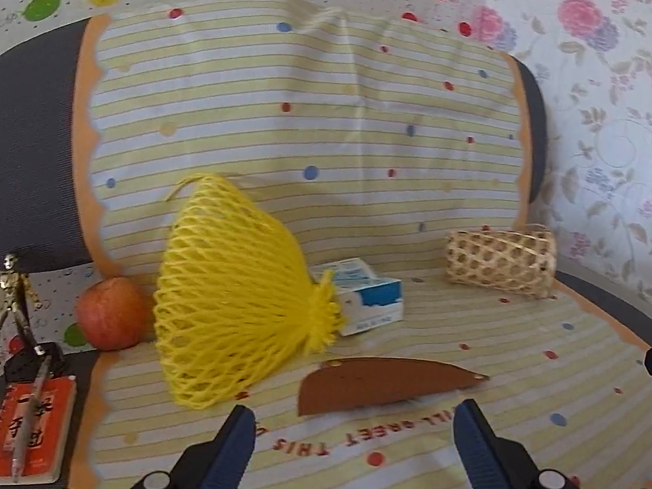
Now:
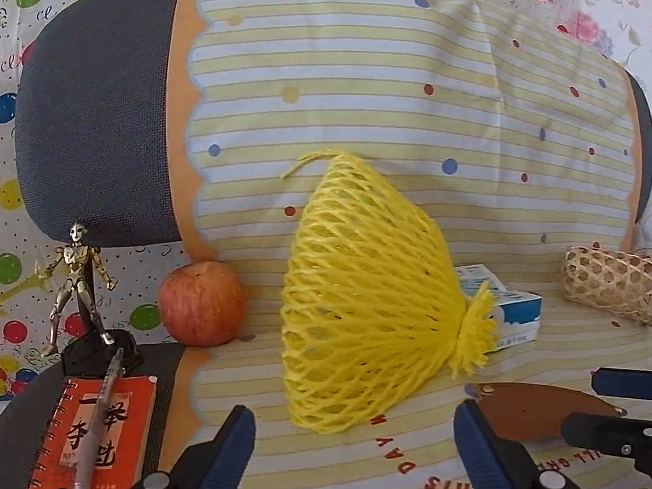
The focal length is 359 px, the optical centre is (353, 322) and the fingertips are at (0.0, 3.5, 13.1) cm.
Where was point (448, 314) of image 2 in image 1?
[294, 302]
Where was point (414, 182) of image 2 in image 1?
[277, 191]
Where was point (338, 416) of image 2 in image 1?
[204, 392]
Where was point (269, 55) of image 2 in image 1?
[152, 96]
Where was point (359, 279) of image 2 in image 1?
[208, 279]
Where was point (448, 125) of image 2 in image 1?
[308, 136]
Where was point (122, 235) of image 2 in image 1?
[47, 261]
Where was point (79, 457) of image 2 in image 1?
[17, 443]
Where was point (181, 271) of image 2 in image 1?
[94, 288]
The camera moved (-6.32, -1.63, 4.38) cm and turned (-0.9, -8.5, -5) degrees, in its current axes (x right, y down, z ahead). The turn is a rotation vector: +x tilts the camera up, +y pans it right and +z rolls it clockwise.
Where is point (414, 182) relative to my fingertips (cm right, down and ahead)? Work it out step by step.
Same point in image 1: (277, 191)
Lens distortion: too large to triangulate
Estimated depth: about 28.3 cm
Right of the camera: about 5.1 cm
Down from the camera: about -11.7 cm
From the fingertips = (right, down, depth) - fingertips = (5.1, -11.7, 28.3) - (0.0, 3.5, 13.1) = (5.1, -15.2, 15.2) cm
Between the fingers? no
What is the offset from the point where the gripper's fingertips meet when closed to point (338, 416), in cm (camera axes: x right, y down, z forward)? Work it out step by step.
Same point in image 1: (204, 392)
Lens distortion: too large to triangulate
Estimated depth: about 20.2 cm
Right of the camera = (x - centre x) * depth / focal length = (338 - 353) * 20.2 / 359 = -0.8 cm
Down from the camera = (y - centre y) * depth / focal length = (416 - 322) * 20.2 / 359 = 5.3 cm
From the fingertips = (right, down, depth) - fingertips = (-0.8, 5.3, 20.2) - (0.0, 3.5, 13.1) = (-0.8, 1.8, 7.1) cm
Between the fingers? no
